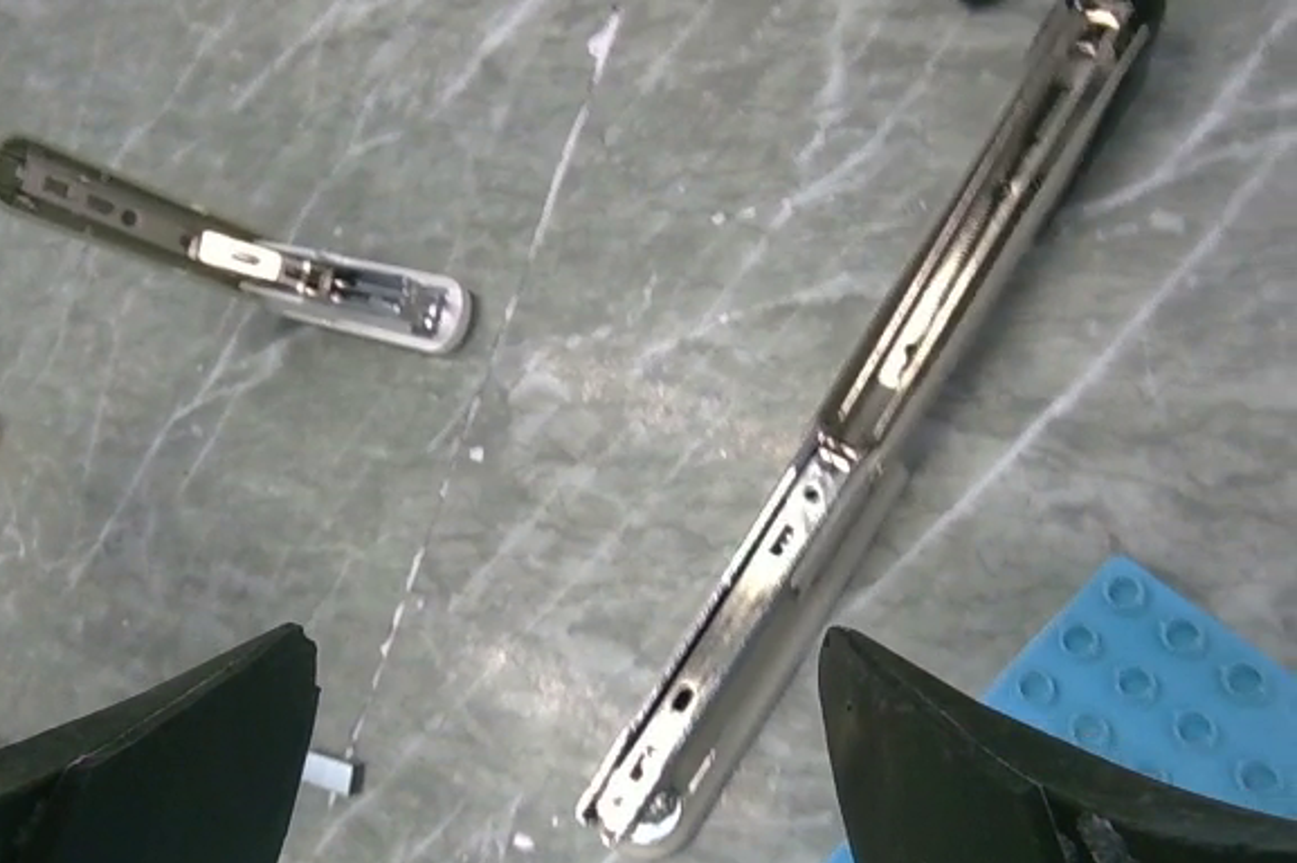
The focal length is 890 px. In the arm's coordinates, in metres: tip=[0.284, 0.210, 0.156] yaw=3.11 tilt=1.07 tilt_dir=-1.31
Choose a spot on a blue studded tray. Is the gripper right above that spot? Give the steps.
Blue studded tray: at (1131, 675)
Where the gripper would land: (789, 644)
Offset right in the image ≈ 0.089 m
Offset up in the image ≈ -0.007 m
Image right, in the arm's axes = (cos(yaw), sin(yaw)) = (cos(3.11), sin(3.11)) = (-1.000, 0.032)
Image up, in the arm's axes = (-sin(yaw), cos(yaw)) = (-0.032, -1.000)
Move = offset right × image right + offset up × image up = 0.089 × (-1.000, 0.032) + (-0.007) × (-0.032, -1.000) = (-0.089, 0.010) m
Target = tip + move = (0.284, 0.210) + (-0.089, 0.010) = (0.195, 0.220) m
Length of the move = √((-0.089)² + 0.010²) = 0.090 m
Lined up (within 0.02 m)? 0.090 ≥ 0.02, so no
